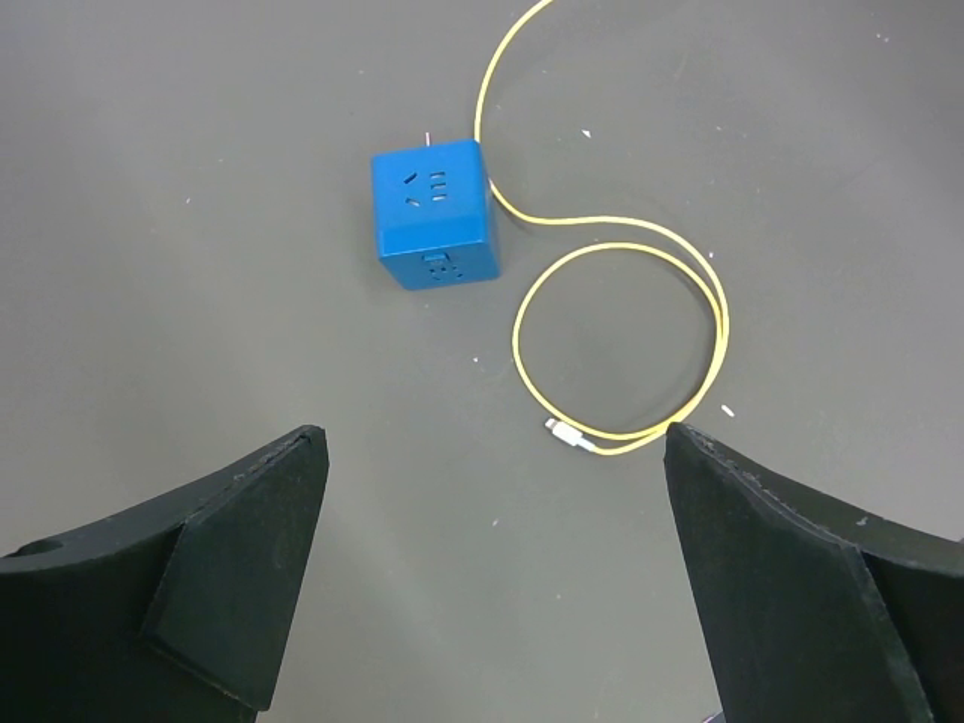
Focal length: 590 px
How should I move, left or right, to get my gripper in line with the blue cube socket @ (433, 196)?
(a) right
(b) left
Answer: (b)
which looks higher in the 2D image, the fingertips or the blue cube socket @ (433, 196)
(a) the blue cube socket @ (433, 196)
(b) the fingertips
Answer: (a)
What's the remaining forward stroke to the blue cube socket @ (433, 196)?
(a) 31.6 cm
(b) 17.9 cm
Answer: (b)
